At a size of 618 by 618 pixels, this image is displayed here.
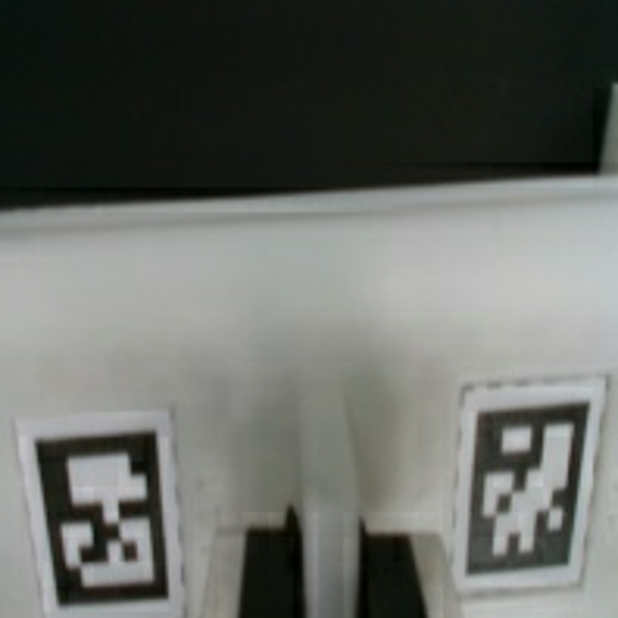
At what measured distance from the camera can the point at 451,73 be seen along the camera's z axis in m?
0.153

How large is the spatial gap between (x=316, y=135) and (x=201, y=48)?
0.039 metres

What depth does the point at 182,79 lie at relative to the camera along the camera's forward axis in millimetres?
155

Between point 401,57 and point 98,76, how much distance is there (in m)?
0.095

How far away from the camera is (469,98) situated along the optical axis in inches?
6.08

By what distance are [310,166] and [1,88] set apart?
100 millimetres

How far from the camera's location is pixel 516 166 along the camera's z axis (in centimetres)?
15.8

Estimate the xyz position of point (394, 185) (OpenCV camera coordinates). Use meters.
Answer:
(0.028, -0.023, 0.160)

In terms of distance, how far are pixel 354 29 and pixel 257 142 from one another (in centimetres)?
3.6

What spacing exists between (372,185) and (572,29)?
6.4cm

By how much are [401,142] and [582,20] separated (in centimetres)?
5.6

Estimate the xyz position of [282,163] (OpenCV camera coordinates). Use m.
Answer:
(-0.009, -0.027, 0.160)

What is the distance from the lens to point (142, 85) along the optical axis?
155 mm

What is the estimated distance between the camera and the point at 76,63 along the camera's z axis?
154mm

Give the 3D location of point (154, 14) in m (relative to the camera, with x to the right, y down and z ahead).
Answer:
(-0.047, -0.051, 0.151)

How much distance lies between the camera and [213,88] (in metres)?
0.155

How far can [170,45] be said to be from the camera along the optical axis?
0.153 metres

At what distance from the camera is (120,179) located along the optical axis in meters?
0.161
